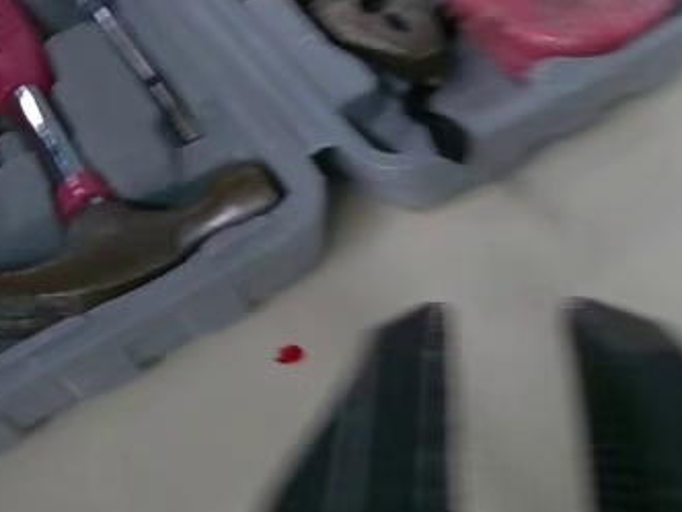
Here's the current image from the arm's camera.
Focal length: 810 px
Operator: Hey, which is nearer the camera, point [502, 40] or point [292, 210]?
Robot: point [292, 210]
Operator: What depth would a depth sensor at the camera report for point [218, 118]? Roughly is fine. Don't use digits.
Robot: two hundred three millimetres
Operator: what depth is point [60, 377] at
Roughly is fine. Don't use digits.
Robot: one hundred sixty-one millimetres
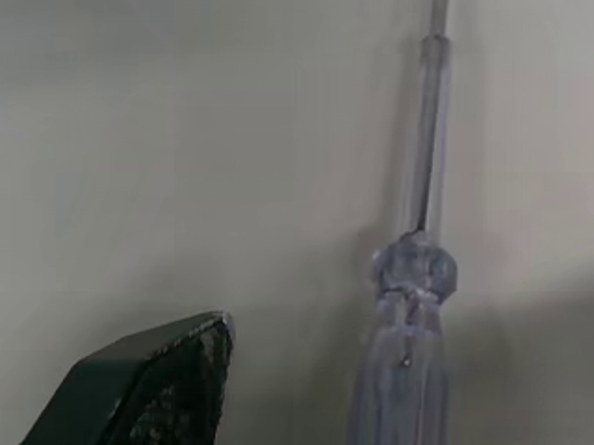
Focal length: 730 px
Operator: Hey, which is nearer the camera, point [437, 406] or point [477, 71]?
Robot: point [437, 406]
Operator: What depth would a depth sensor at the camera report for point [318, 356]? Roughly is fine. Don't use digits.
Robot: one hundred ten millimetres
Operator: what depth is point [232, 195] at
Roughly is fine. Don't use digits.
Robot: one hundred twenty-three millimetres
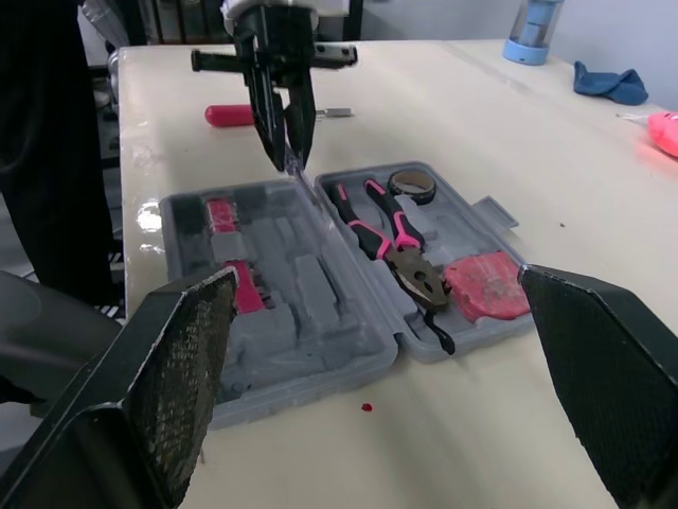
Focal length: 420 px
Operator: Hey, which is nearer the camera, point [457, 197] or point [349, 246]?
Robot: point [349, 246]
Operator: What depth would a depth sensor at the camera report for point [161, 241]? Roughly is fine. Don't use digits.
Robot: three hundred seventeen millimetres
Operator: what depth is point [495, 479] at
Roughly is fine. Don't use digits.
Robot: two hundred seven millimetres
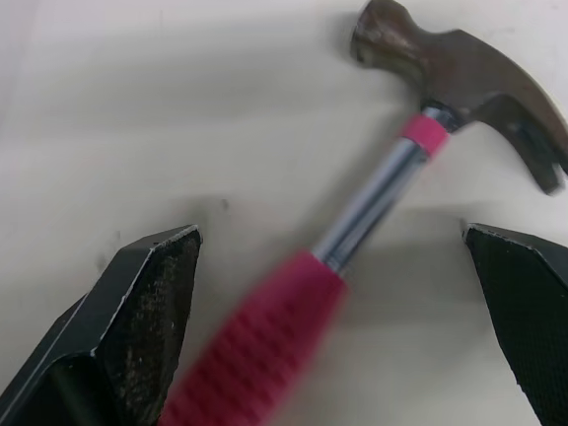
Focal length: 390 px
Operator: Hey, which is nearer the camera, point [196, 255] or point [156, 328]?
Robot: point [156, 328]
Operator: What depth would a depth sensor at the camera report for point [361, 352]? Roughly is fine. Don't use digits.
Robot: ninety-four millimetres
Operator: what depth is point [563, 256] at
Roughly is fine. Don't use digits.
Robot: seventy millimetres
